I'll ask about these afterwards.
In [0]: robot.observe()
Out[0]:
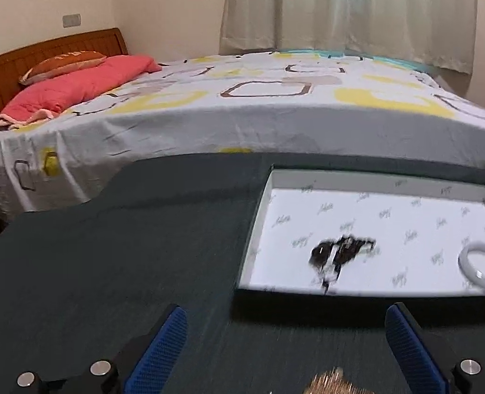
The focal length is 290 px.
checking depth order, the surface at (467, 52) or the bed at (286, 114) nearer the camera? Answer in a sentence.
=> Comparing the surface at (467, 52) and the bed at (286, 114), the smaller distance from the camera belongs to the bed at (286, 114).
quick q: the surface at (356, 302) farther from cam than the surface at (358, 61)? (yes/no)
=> No
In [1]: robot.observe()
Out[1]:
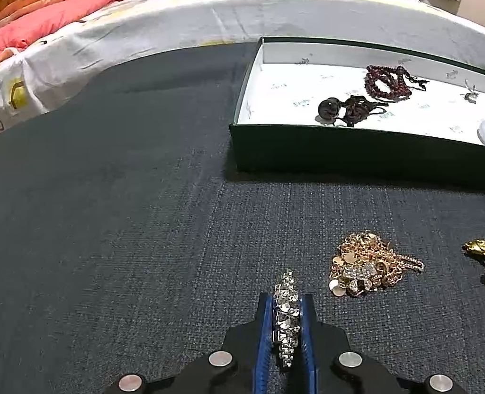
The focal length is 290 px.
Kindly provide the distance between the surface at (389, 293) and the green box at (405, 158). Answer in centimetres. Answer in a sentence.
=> distance from the surface at (389, 293) to the green box at (405, 158) is roughly 8.9 centimetres
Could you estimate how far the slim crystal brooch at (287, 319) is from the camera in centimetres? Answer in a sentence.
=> From where the picture was taken, the slim crystal brooch at (287, 319) is about 11.1 centimetres away.
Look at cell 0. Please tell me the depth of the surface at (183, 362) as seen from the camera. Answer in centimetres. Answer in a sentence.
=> The scene depth at the surface at (183, 362) is 19.4 centimetres.
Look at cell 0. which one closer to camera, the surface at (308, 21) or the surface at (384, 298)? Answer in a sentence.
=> For the surface at (308, 21) versus the surface at (384, 298), closer to the camera is the surface at (384, 298).
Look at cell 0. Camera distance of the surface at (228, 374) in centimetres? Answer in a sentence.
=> Measured from the camera, the surface at (228, 374) is 18.3 centimetres away.
